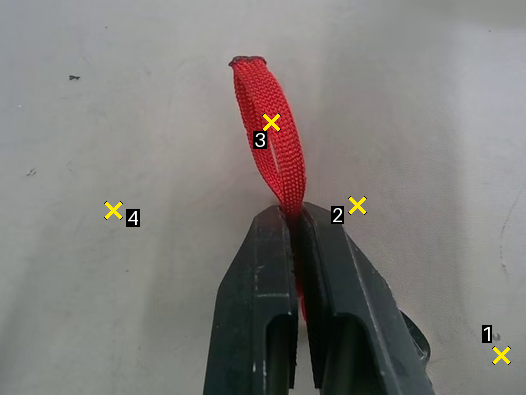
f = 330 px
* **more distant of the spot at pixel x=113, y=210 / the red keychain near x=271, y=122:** spot at pixel x=113, y=210
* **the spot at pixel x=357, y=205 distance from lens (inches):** 4.2
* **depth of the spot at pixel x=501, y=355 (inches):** 3.6
